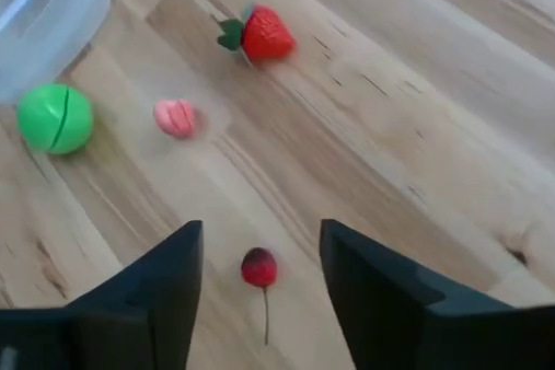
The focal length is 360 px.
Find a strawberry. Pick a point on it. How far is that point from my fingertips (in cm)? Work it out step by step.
Where the fingertips would meet: pixel (266, 235), depth ≈ 10.9 cm
Strawberry: pixel (261, 37), depth ≈ 22.1 cm
Ahead = object depth - fingertip depth = 22.1 - 10.9 = 11.2 cm
Right of the fingertips ≈ 0.7 cm
Down from the fingertips ≈ -10.4 cm
Distance = √(ahead² + right² + down²) = √(11.2² + 0.7² + (-10.4)²) = 15.3 cm
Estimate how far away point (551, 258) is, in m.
0.177
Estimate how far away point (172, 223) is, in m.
0.242
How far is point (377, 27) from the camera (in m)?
0.222
